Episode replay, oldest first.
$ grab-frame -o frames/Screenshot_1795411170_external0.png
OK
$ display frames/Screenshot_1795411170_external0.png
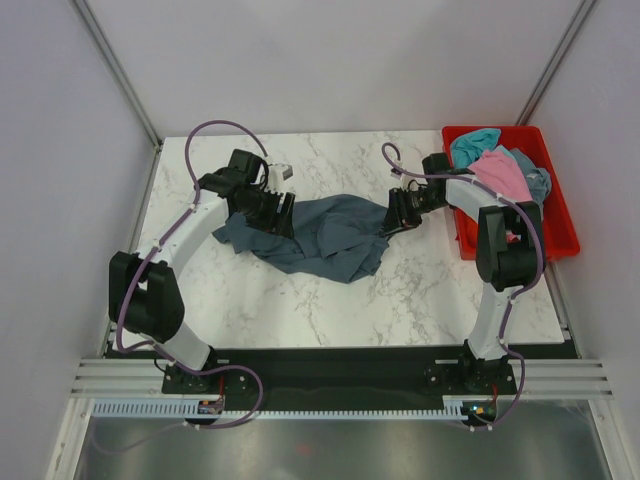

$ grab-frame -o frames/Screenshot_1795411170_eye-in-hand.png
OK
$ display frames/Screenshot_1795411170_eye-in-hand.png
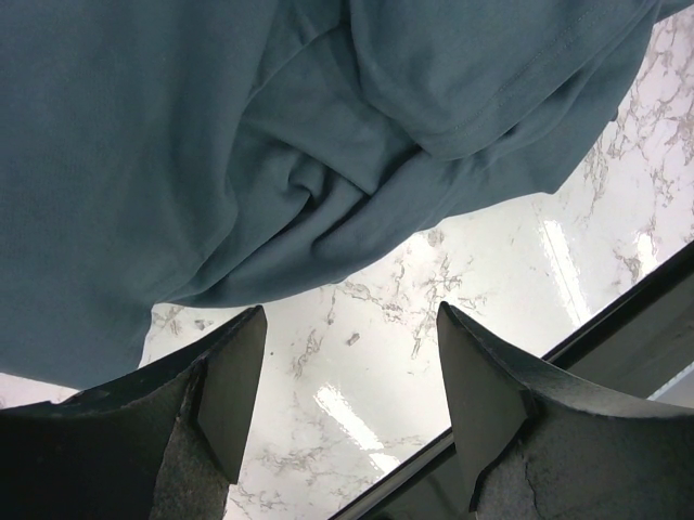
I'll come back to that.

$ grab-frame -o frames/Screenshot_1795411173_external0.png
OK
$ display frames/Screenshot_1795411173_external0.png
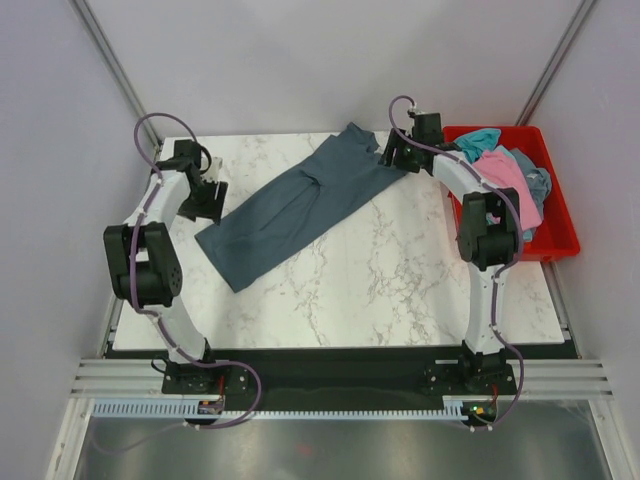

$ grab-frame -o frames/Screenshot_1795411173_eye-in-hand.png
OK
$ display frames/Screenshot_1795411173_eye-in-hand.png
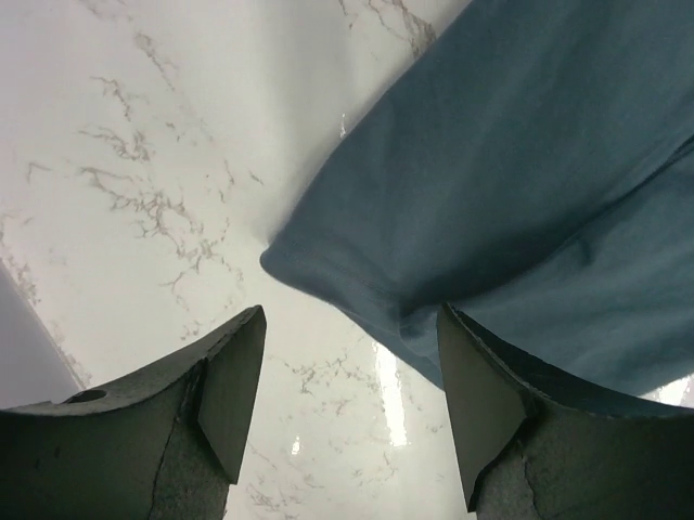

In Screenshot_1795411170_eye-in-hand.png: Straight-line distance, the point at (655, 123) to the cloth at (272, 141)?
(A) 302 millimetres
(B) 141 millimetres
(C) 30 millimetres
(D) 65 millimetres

A

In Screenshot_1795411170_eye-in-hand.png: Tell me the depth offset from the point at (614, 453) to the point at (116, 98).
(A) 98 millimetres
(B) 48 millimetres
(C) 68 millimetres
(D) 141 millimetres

D

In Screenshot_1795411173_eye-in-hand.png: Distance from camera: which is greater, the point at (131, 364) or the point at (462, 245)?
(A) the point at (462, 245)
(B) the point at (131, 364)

B

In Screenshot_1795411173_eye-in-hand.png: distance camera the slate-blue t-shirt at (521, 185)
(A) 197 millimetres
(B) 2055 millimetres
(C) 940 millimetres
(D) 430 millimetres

A

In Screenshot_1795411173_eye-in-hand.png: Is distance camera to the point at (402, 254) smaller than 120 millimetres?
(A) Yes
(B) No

B

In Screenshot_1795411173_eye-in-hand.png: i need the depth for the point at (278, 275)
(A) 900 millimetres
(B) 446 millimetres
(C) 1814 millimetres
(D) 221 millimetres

D

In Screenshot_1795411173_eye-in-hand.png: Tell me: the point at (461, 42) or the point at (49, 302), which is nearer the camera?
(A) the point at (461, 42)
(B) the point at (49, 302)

A

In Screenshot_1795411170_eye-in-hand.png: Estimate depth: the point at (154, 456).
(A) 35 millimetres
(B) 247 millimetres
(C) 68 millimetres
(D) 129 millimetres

C

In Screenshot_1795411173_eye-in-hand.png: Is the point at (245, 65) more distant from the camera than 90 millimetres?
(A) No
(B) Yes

B

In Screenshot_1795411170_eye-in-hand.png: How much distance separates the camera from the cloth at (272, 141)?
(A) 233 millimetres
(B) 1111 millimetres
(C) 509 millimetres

A

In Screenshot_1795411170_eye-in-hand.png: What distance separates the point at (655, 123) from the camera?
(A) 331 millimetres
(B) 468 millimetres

A

